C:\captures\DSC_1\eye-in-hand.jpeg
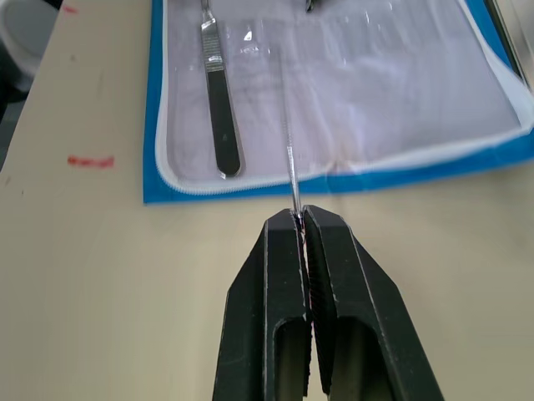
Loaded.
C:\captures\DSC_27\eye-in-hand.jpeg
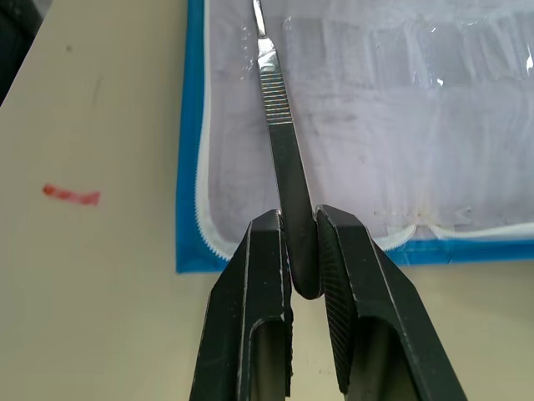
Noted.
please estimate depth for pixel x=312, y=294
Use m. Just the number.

0.088

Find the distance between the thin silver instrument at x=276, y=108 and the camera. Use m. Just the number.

0.122

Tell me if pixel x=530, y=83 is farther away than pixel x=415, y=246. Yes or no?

Yes

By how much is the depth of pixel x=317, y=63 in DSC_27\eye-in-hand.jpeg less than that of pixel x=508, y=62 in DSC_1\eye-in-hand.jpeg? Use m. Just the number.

0.047

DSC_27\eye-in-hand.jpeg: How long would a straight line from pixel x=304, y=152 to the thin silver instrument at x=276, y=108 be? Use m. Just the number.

0.019

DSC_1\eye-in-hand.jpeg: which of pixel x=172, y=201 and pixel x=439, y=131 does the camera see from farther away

pixel x=439, y=131

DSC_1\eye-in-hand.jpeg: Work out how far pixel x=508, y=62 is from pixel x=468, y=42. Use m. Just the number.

0.024

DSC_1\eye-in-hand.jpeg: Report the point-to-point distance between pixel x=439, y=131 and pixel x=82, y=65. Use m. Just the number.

0.187

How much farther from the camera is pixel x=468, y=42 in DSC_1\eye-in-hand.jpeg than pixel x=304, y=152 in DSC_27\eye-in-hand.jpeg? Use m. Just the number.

0.060

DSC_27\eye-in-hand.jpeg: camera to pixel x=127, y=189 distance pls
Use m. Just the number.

0.117

